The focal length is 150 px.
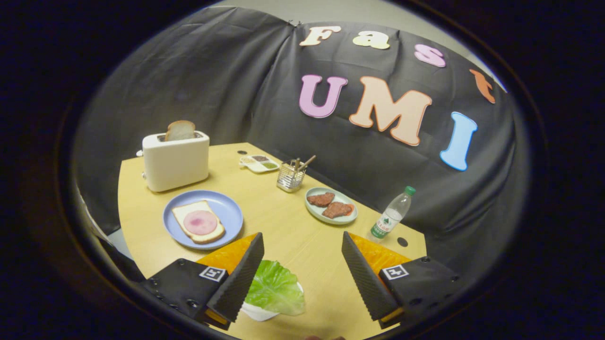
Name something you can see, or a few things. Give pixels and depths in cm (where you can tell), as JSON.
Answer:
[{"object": "white toaster", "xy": [176, 160], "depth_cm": 31.8}, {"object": "small white tray", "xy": [257, 313]}, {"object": "small sauce tray", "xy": [259, 163], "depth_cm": 69.4}, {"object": "blue plate", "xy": [229, 212], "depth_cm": 36.6}, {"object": "pale plate", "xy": [314, 210], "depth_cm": 46.9}, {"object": "plastic water bottle", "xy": [392, 214]}]

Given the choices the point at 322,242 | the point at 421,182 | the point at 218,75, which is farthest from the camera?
the point at 218,75

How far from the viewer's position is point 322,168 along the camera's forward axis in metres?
0.867

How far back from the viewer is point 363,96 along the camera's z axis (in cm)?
61.7

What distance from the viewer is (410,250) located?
15.35 inches

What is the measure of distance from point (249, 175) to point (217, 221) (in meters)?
0.330

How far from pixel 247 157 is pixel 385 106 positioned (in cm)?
71.4

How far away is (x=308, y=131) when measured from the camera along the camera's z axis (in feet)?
2.795

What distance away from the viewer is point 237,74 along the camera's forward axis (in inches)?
28.58

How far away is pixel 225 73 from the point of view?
2.161 ft

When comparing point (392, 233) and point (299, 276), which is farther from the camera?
point (392, 233)

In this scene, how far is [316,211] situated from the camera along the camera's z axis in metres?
0.504

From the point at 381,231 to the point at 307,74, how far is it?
956 mm

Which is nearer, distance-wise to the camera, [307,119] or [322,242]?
[322,242]

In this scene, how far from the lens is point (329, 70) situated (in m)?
0.653

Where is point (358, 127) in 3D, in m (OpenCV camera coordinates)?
(0.250, -0.269, 0.684)

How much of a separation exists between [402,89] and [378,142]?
0.329 m

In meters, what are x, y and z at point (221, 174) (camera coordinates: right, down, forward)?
(-0.333, -0.005, 0.547)
